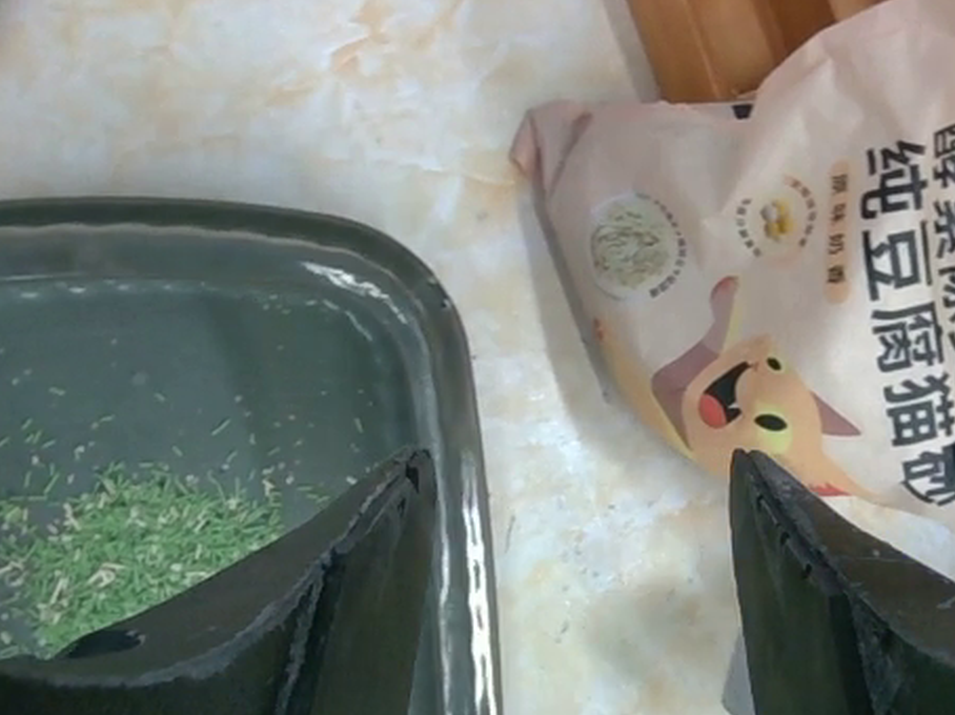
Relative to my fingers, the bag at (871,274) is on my right.
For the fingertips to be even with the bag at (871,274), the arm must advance 16 cm.
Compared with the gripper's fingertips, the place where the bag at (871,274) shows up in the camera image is higher.
